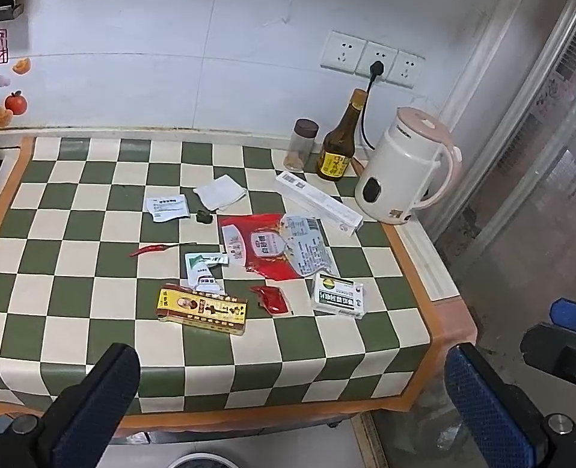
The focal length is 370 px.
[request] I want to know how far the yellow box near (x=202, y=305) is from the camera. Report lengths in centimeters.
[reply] 57.1 cm
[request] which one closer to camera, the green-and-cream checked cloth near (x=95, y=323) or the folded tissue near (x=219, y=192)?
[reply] the green-and-cream checked cloth
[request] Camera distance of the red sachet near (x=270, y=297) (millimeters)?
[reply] 631 mm
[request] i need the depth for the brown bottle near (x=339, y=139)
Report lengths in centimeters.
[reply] 84.9 cm
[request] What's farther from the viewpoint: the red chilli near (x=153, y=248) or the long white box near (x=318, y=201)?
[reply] the long white box
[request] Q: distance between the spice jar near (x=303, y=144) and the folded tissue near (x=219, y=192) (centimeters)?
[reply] 23.7 cm
